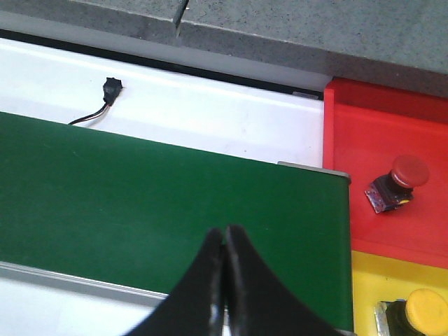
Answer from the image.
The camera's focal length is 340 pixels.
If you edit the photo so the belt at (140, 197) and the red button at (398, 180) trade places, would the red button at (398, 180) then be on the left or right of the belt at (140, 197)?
Left.
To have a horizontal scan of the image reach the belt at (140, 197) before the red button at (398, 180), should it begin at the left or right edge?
Left.
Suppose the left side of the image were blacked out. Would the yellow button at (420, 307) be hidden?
No.
